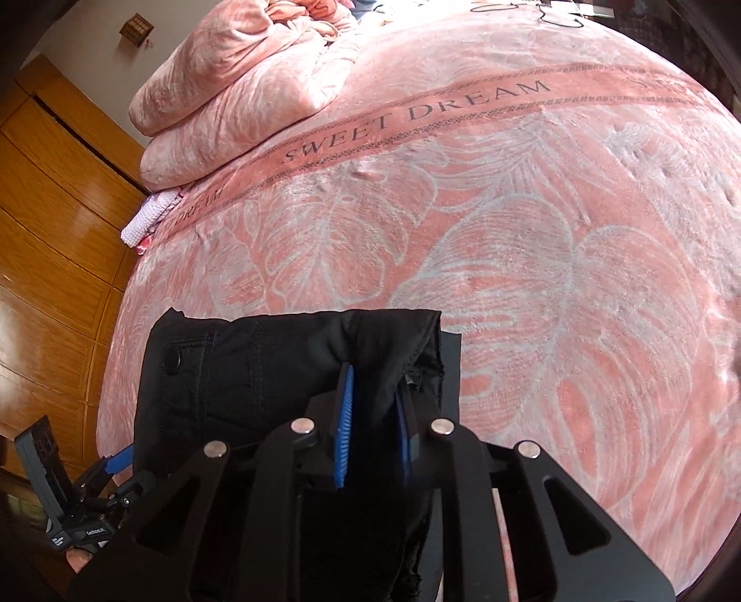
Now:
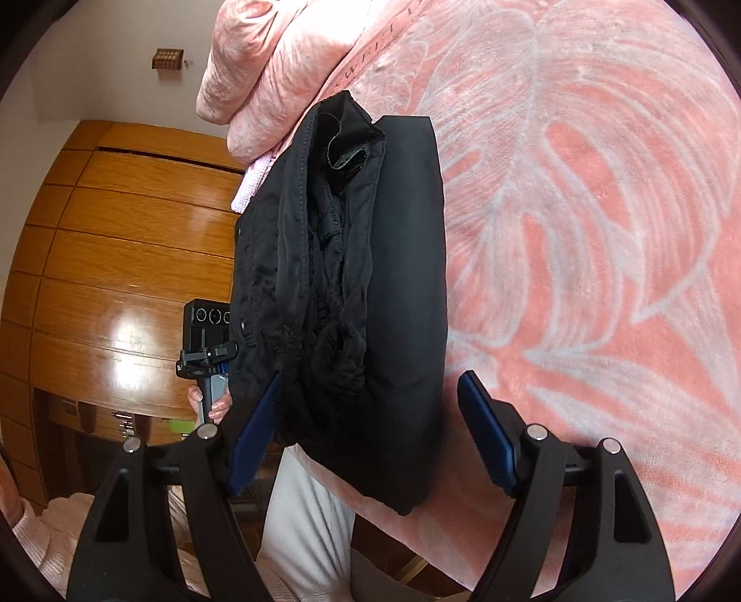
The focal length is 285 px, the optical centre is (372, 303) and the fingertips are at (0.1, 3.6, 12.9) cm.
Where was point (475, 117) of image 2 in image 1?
[492, 336]
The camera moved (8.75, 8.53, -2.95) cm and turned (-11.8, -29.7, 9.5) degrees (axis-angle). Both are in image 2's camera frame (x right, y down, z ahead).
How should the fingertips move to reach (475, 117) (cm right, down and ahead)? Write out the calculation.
In image 1: (492, 336)
Lens distortion: large, but it mostly cancels out here
With the camera's turn undone = (492, 336) rotated by (11.8, 29.7, -9.5) degrees = (746, 229)
Shift in x = 746 - 475 = 271 px
Pixels from centre = 746 - 372 = 374 px
Depth = (focal length * move right - pixels from centre * move ahead) / shift = (285 * 8.75 - 374 * (-2.95)) / 271 = (2493.75 - (-1103.3)) / 271 = 3597.05 / 271 = 13.3 cm
Right of the camera ≈ 6.0 cm
Down from the camera ≈ -11.0 cm
Offset = (right, down, depth) - fingertips = (6.0, -11.0, 13.3) - (0.1, 3.6, 12.9) = (5.9, -14.6, 0.4) cm
Would closing now pinch that exact spot? no
